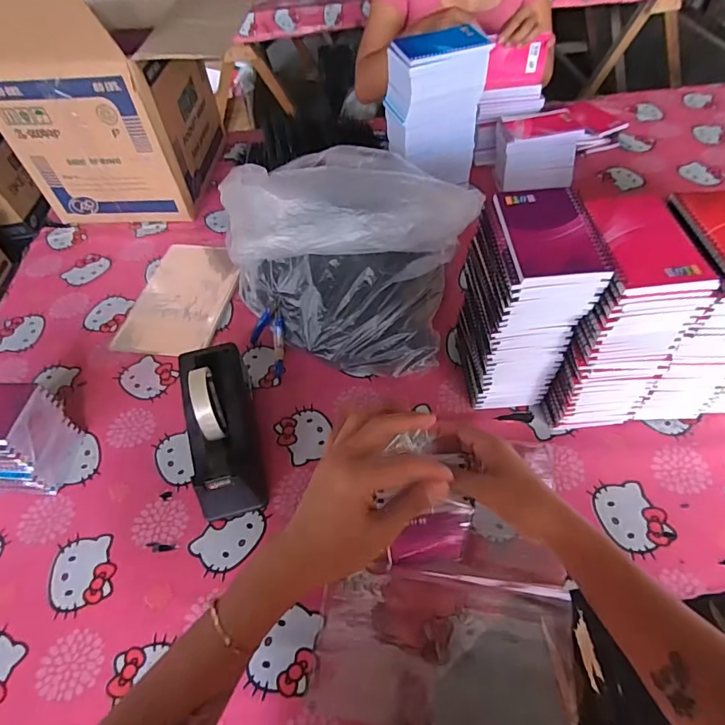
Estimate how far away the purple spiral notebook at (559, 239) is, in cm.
46.1
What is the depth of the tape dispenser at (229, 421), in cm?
58.7
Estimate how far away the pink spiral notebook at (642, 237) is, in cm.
45.3
